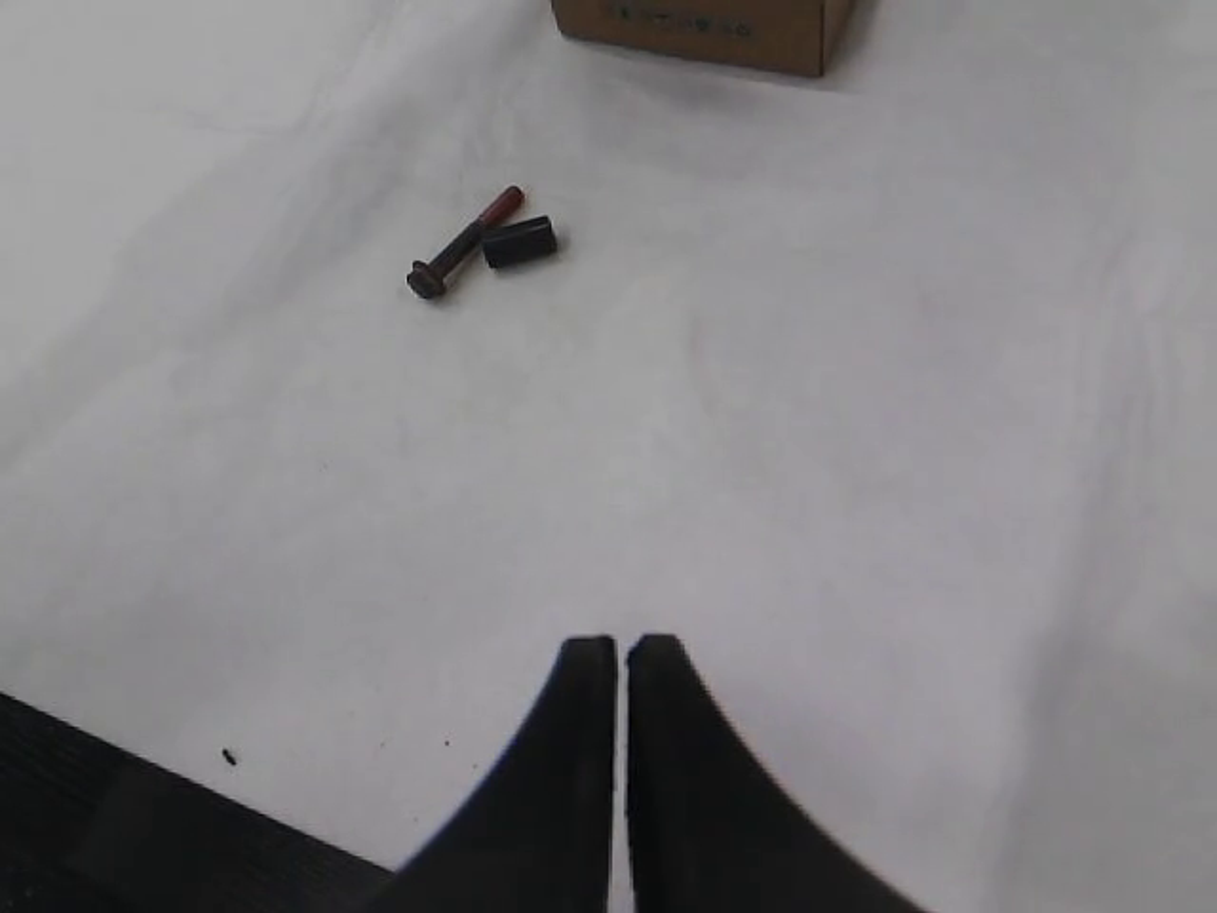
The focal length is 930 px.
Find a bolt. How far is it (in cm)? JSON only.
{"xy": [428, 276], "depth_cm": 44.8}
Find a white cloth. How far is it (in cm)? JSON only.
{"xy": [847, 409], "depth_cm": 39.7}
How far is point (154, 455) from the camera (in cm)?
44.4
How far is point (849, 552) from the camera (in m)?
0.37
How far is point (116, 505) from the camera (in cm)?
43.5
